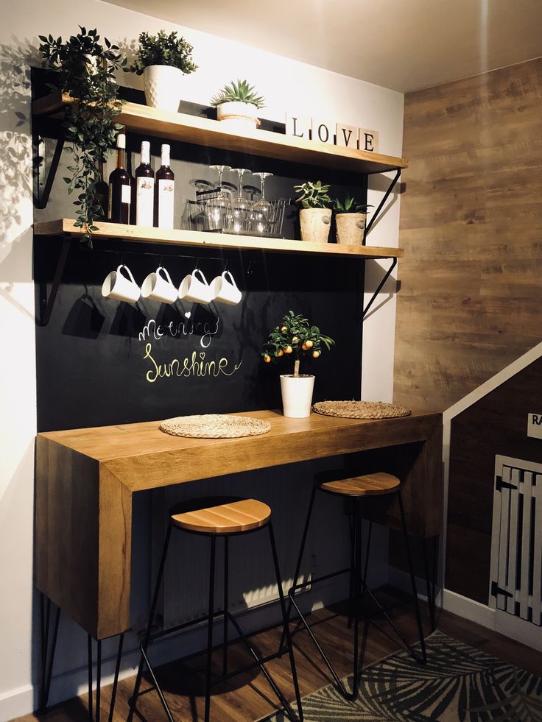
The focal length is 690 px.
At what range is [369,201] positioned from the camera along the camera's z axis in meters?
3.28

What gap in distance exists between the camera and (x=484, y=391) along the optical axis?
3070mm

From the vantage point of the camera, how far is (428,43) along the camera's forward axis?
2.70 meters

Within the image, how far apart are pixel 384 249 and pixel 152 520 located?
4.89 feet

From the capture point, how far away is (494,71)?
9.80 feet

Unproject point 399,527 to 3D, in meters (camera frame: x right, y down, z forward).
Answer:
(0.59, 0.76, 3.14)

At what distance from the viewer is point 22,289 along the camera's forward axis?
2.27m

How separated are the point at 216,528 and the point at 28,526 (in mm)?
676

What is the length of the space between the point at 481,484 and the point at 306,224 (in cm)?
140

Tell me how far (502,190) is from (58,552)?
2.29m

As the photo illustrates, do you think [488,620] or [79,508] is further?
[488,620]

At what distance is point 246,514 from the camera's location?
2.32 meters

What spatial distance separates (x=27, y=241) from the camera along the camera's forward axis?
226 cm

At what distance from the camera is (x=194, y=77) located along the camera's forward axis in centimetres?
262

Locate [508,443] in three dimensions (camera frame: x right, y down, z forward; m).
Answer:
(1.03, 0.36, 2.99)

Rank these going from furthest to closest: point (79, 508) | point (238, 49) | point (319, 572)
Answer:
1. point (319, 572)
2. point (238, 49)
3. point (79, 508)

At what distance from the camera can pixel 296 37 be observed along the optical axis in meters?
2.68

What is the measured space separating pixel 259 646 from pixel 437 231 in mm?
2024

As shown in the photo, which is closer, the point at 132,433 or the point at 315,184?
the point at 132,433

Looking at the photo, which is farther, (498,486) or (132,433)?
(498,486)

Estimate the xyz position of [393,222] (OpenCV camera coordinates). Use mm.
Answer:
(606, -684, 3398)

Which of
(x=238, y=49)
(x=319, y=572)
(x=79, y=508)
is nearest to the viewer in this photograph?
(x=79, y=508)

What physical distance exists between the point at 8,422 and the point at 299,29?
1.78 meters
